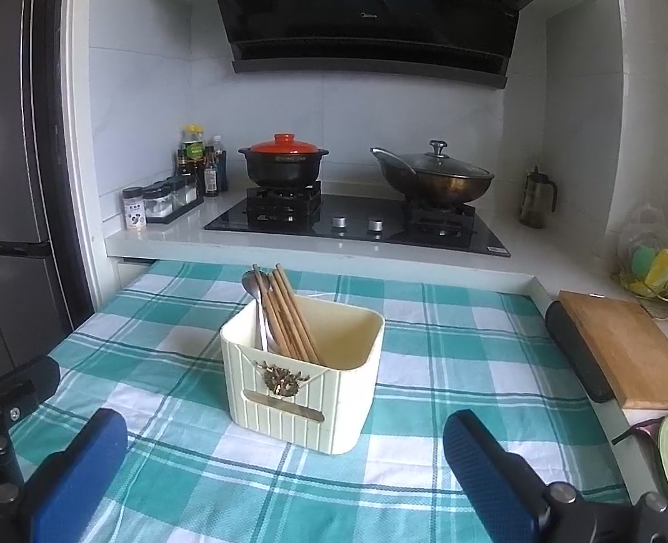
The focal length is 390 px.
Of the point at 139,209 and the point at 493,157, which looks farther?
the point at 493,157

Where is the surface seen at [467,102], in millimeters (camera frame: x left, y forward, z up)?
(-465, 1160, 570)

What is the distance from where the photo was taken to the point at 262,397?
0.395 metres

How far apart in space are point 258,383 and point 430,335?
35.1cm

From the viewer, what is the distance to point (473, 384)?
1.714ft

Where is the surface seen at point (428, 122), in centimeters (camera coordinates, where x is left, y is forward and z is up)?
(-33.0, 120.6, 50.1)

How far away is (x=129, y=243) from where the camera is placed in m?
0.859

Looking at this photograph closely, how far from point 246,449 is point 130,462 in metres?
0.137

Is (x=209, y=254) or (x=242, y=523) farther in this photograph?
(x=209, y=254)

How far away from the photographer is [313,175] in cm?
105.7

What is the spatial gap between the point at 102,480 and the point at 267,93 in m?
1.341

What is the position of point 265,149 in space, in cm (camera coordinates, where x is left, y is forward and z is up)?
(17.8, 99.0, 33.2)

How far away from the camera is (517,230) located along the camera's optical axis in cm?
106.6

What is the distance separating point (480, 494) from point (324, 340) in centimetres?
39.9

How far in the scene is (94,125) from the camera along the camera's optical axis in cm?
75.1

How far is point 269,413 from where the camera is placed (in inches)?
15.82

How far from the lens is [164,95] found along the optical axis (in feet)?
3.471

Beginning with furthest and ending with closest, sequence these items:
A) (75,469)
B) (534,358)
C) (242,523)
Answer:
(534,358)
(242,523)
(75,469)

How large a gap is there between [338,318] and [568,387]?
1.287 ft

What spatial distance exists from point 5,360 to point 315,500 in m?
1.465

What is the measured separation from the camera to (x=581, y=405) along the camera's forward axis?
47.1 cm

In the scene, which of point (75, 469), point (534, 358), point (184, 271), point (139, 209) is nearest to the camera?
point (75, 469)

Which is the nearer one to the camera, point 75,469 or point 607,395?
point 75,469
